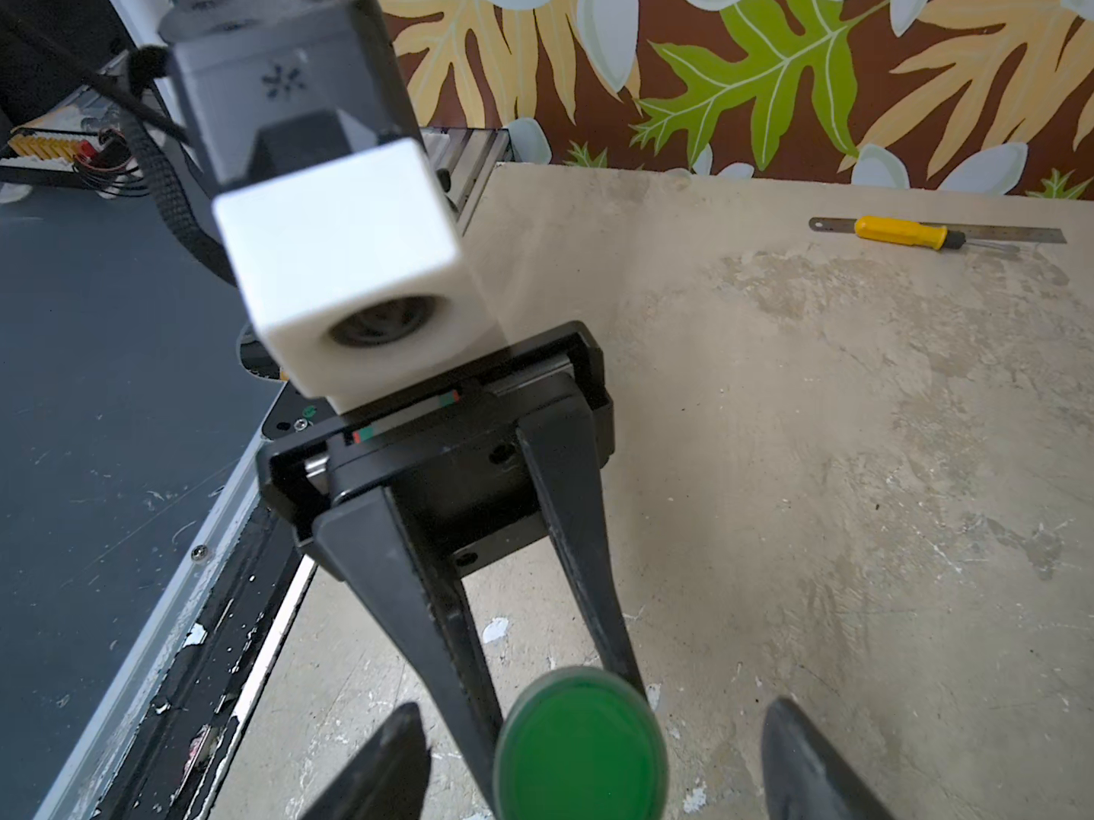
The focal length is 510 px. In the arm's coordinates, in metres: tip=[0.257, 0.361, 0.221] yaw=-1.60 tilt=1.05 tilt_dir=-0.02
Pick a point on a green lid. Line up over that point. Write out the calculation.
Green lid: pixel (581, 770)
Going straight down, the gripper lands at: (594, 732)
Error right in the image ≈ -0.003 m
Error up in the image ≈ -0.006 m
Image right, in the arm's axes = (cos(yaw), sin(yaw)) = (cos(-1.60), sin(-1.60)) = (-0.029, -1.000)
Image up, in the arm's axes = (-sin(yaw), cos(yaw)) = (1.000, -0.029)
Move = error right × image right + error up × image up = -0.003 × (-0.029, -1.000) + (-0.006) × (1.000, -0.029) = (-0.006, 0.003) m
New position = tip + move = (0.257, 0.361) + (-0.006, 0.003) = (0.251, 0.364) m
Length of the move = √((-0.006)² + 0.003²) = 0.007 m
Already lined up (within 0.02 m)? 0.007 < 0.02, so yes
